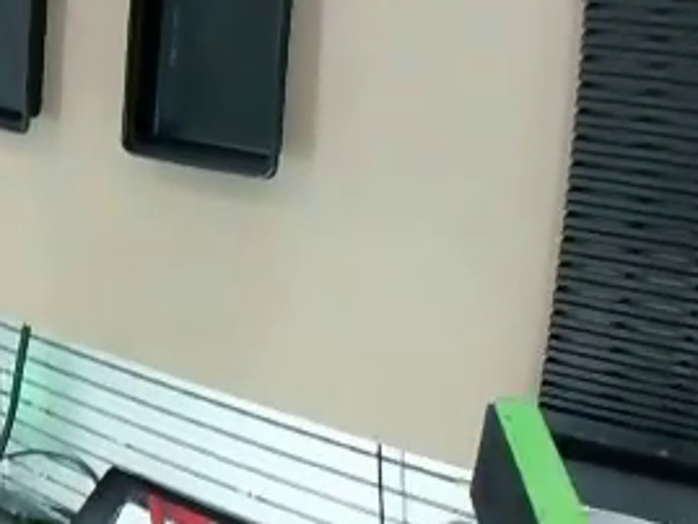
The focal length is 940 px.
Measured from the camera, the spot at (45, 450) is 106.6 cm away.
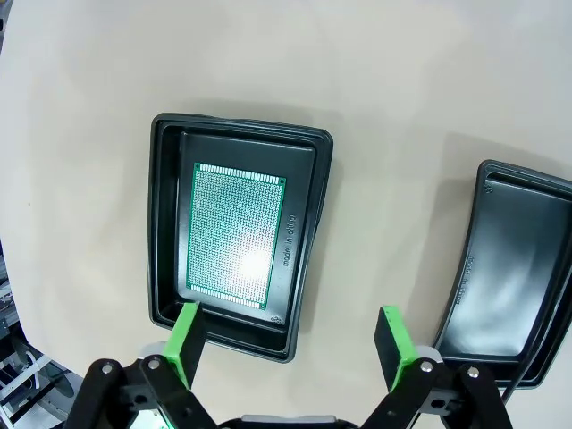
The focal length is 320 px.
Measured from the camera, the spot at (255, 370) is 30.4 cm away.
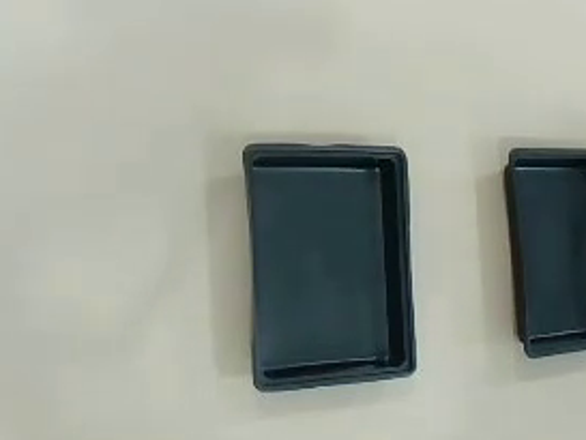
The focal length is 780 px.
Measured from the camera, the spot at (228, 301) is 61.0 cm away.
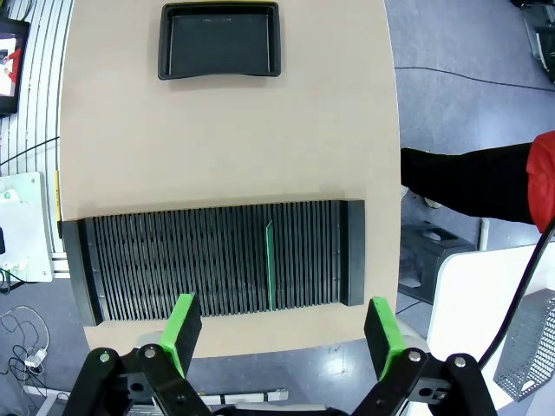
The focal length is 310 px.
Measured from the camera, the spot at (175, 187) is 47.3 cm away.
